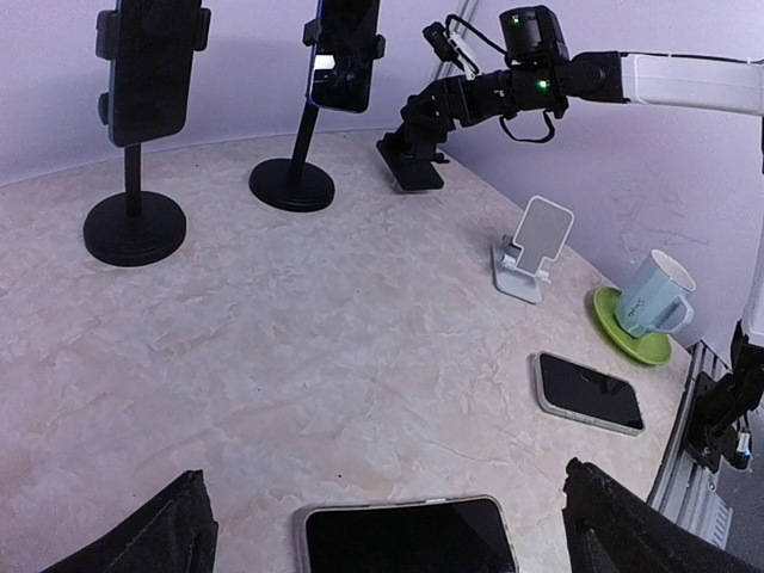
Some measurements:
[INFO] lateral correction for the small black stand located at (136, 227): Left.
[INFO] distance from fingertips to the phone located at (571, 390): 36 centimeters.
[INFO] remaining fingertip advance to the small black stand located at (136, 227): 29 centimeters.
